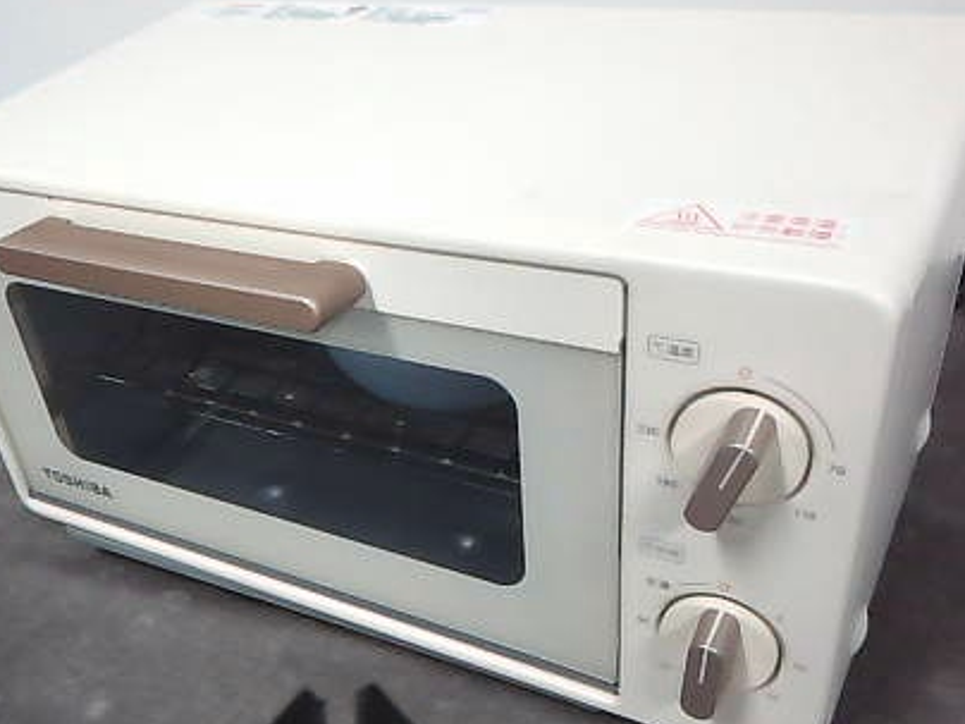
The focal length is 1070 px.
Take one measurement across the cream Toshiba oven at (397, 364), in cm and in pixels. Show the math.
Actual span: about 26.7 cm
Edges: (347, 624), (466, 7)
Span in the image = sqrt((466 - 347)^2 + (624 - 7)^2) = 628 px
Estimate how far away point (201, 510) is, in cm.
45.4
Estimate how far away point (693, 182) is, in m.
0.303
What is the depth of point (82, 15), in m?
0.824
